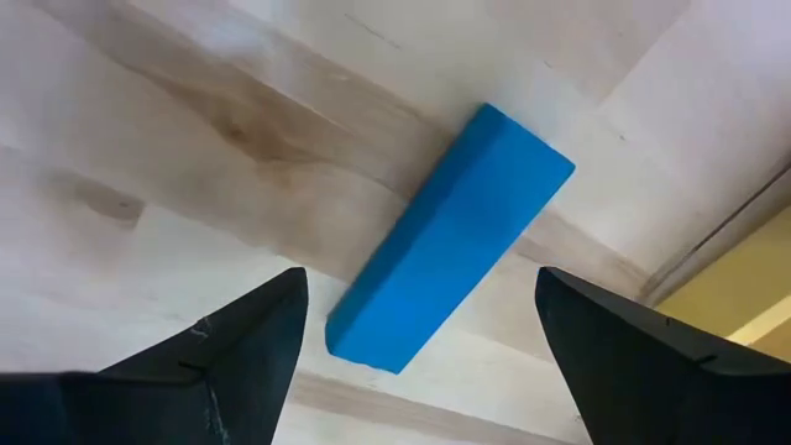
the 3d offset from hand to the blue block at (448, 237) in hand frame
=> Right by 5 mm, up by 9 mm, forward by 13 mm.
